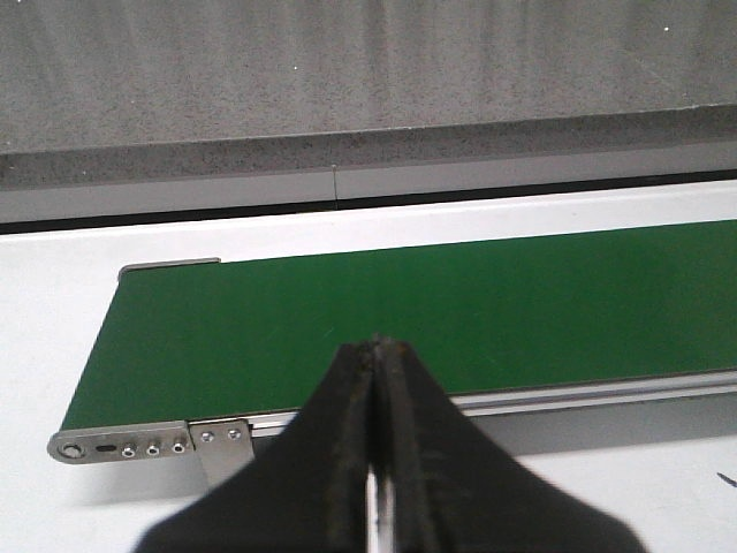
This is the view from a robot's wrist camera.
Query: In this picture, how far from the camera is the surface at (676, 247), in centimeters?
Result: 45.8 centimetres
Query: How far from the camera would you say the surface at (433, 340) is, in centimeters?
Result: 37.8 centimetres
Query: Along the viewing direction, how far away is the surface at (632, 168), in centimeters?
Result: 65.8 centimetres
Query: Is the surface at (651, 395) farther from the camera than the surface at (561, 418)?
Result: No
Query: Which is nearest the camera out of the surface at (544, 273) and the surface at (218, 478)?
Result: The surface at (218, 478)
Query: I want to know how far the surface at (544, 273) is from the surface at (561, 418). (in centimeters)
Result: 10.6 centimetres
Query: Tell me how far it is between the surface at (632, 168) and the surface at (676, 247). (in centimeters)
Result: 22.8 centimetres
